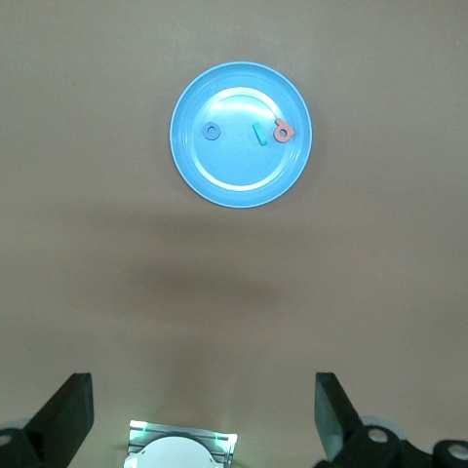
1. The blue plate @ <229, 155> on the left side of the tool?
No.
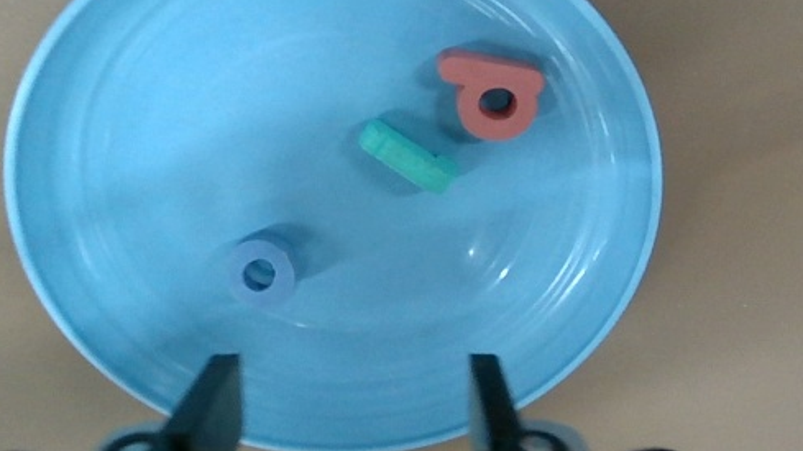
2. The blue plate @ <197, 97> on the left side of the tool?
Yes.
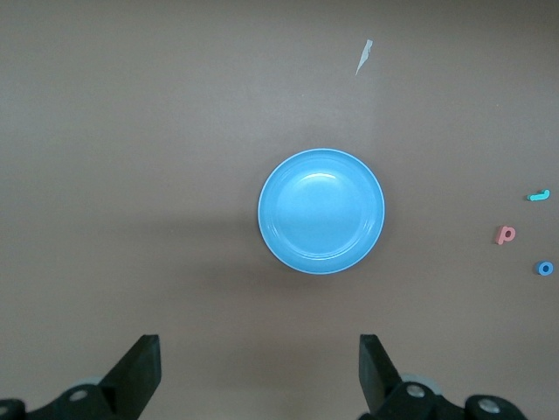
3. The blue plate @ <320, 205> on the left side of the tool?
No.
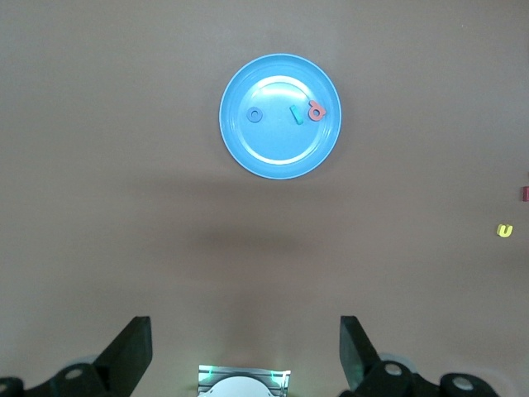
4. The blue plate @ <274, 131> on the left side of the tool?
No.
